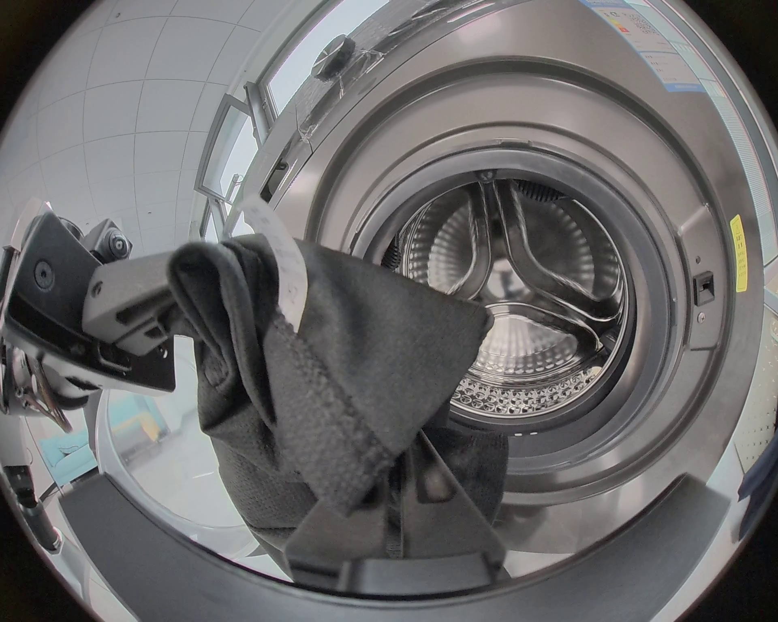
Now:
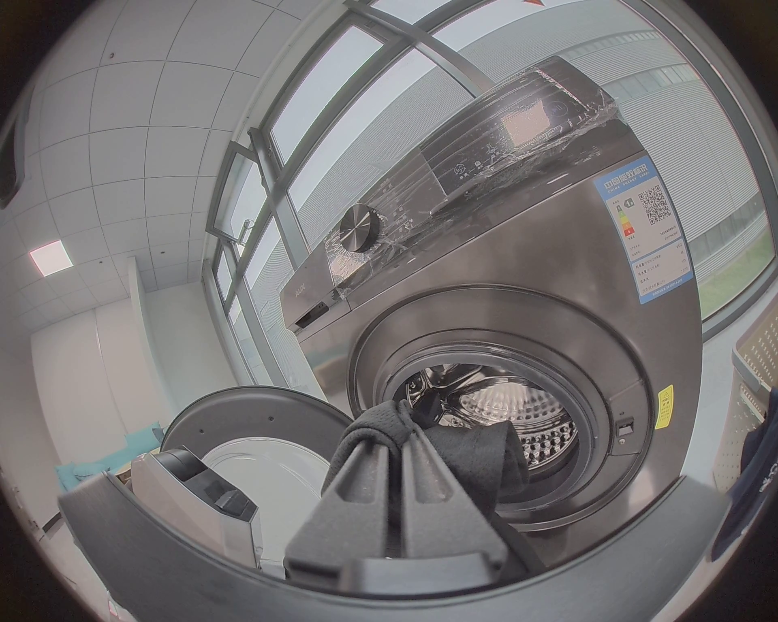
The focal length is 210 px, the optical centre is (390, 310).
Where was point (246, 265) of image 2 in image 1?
[233, 224]
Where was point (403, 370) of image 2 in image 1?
[375, 214]
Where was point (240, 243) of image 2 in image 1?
[227, 201]
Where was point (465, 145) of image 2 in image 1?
out of view
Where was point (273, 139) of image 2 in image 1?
[269, 92]
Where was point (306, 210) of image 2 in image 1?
hidden
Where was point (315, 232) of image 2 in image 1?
hidden
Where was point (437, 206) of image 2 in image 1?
[419, 9]
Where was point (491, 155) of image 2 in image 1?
out of view
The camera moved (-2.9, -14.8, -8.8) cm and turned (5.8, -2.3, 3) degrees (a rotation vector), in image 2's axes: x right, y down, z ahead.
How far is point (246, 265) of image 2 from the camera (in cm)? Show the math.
In image 1: (233, 224)
Lens distortion: too large to triangulate
Depth ≈ 230.8 cm
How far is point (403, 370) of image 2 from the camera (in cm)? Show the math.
In image 1: (375, 214)
Lens distortion: small
With the camera's turn undone = (375, 214) rotated by (-5.8, 2.3, -3) degrees = (380, 239)
Shift in y = 239 - 370 = -131 px
Pixels from centre = 239 - 310 = -71 px
Depth = (focal length · move down - pixels from centre · move ahead) / shift = (210 · (-14.8) - (-71) · (-8.8)) / (-131) = (-3108 - 624.8) / (-131) = -3732.8 / (-131) = 28.5 cm
